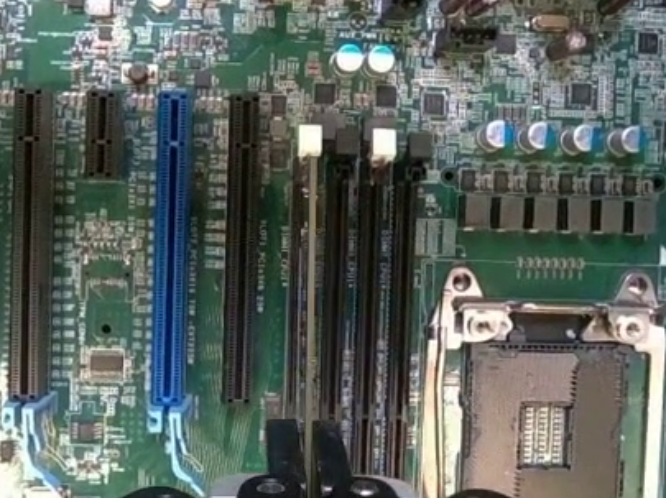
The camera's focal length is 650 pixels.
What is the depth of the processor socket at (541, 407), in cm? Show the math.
Physical span ≈ 7.7 cm
Endpoints: (423, 404), (664, 411)
Apparent span = √((664 − 423)² + (411 − 404)²) = 241 px
Depth = focal length × physical span ÷ apparent span = 650 × 7.7 ÷ 241 = 20.8 cm
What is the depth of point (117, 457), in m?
0.196
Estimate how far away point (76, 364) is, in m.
0.195
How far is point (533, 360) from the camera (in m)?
0.198
